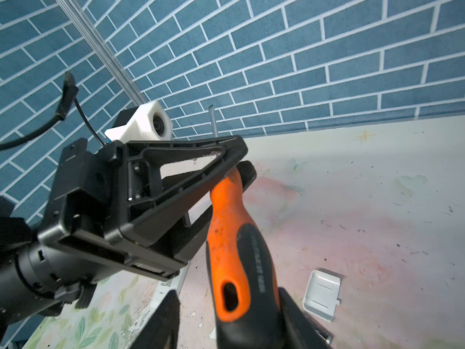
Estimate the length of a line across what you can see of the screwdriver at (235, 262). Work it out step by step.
Real span ≈ 2.7 cm
Edges: (207, 266), (270, 258)
Span in pixels = √((270 - 207)² + (266 - 258)²) = 64 px
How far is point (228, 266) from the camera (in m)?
0.079
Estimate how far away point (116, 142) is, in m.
0.130
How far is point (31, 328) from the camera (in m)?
0.538
